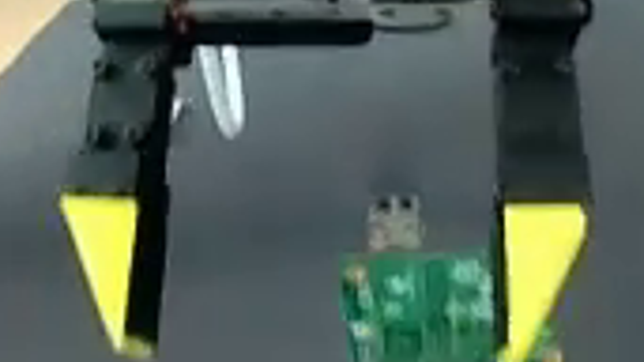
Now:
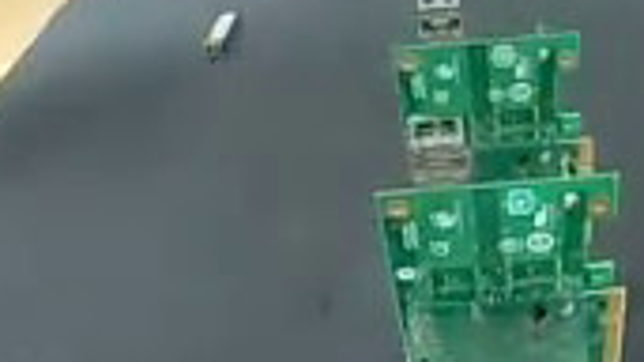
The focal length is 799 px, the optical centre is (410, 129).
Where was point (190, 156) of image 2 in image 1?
hidden
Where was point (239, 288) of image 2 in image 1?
out of view
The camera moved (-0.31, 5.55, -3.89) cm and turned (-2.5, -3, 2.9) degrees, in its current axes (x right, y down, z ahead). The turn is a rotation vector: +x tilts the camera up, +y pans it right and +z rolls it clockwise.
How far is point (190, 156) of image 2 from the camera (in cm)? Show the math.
Match in image 1: hidden, so can't triangulate
Depth ≈ 49.3 cm
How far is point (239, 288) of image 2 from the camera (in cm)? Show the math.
Match in image 1: out of view, so can't triangulate
Depth ≈ 39.3 cm
